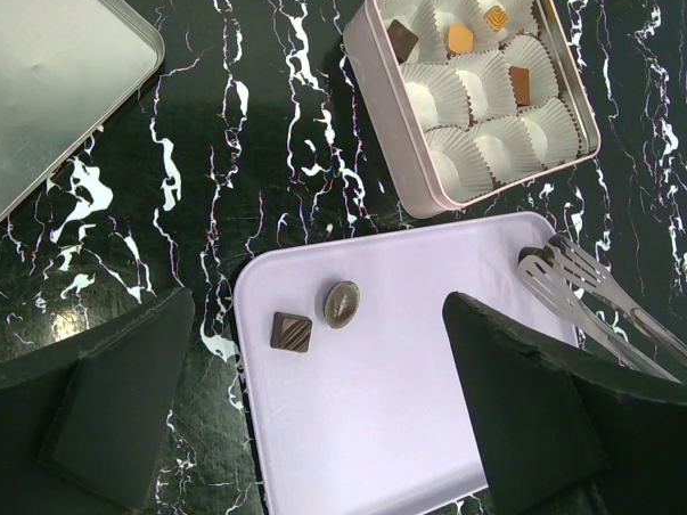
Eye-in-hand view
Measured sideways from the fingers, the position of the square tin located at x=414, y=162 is 0.070 m right.
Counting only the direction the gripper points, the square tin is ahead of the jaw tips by 0.190 m.
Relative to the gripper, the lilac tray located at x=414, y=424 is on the right.
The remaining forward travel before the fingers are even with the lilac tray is 0.041 m.
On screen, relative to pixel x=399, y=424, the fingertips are higher.
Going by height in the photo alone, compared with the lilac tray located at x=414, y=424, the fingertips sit higher.
